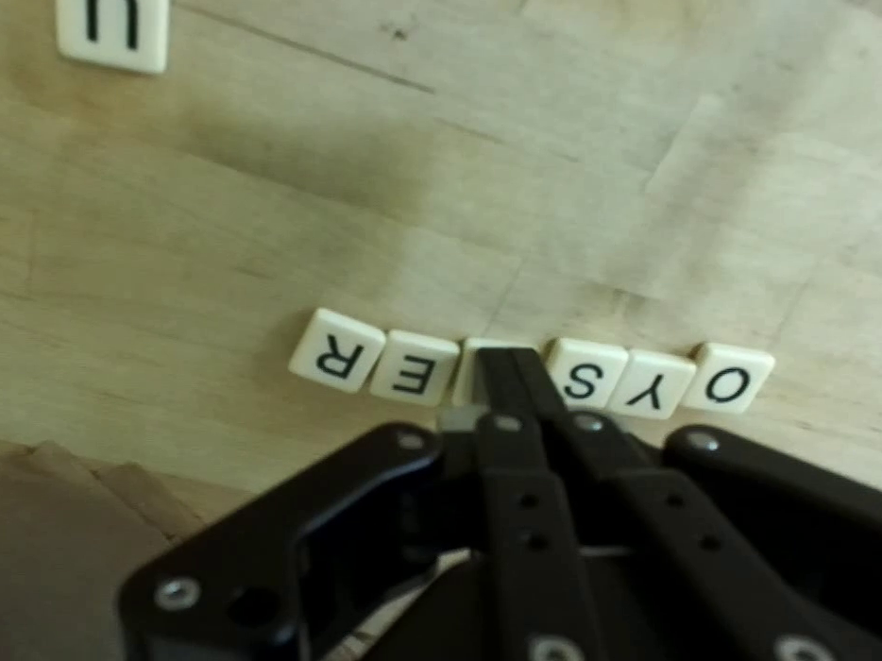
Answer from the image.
**How far into the scene is the tile at (337, 352), counting from the camera (inches)? Reply in plain English.**
The camera is 6.6 inches from the tile at (337, 352).

**I'm curious how wide the tile at (337, 352) is. Answer in inches. Reply in plain English.**
Something like 0.7 inches.

